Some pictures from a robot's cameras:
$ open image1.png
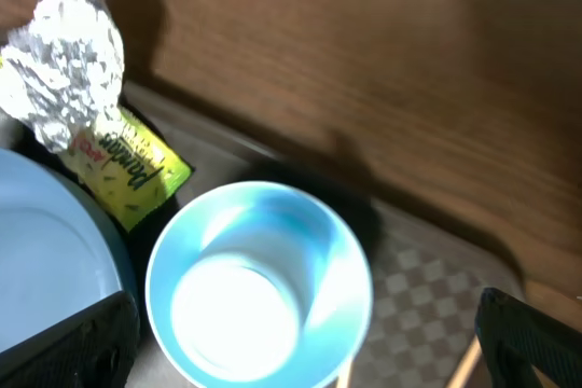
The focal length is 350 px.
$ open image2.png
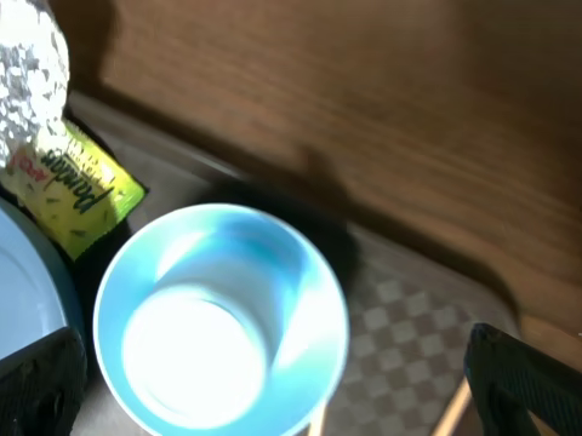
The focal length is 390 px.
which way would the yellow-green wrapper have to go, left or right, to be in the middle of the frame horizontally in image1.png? Right.
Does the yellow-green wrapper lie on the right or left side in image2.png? Left.
